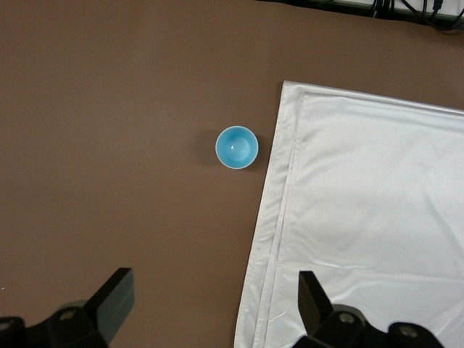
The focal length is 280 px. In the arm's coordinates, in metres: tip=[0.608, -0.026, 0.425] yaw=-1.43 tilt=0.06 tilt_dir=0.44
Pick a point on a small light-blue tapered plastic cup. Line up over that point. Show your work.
Small light-blue tapered plastic cup: pixel (237, 146)
Going straight down, the gripper lands at: (233, 199)
Error right in the image ≈ 0.011 m
Error up in the image ≈ 0.111 m
Image right, in the arm's axes = (cos(yaw), sin(yaw)) = (cos(-1.43), sin(-1.43)) = (0.140, -0.990)
Image up, in the arm's axes = (-sin(yaw), cos(yaw)) = (0.990, 0.140)
Move = error right * image right + error up * image up = 0.011 * (0.140, -0.990) + 0.111 * (0.990, 0.140) = (0.111, 0.005) m
New position = tip + move = (0.608, -0.026) + (0.111, 0.005) = (0.719, -0.021) m
Distance to move = sqrt(0.111^2 + 0.005^2) = 0.111 m
Already lined up (within 0.02 m)? 0.111 >= 0.02, so no
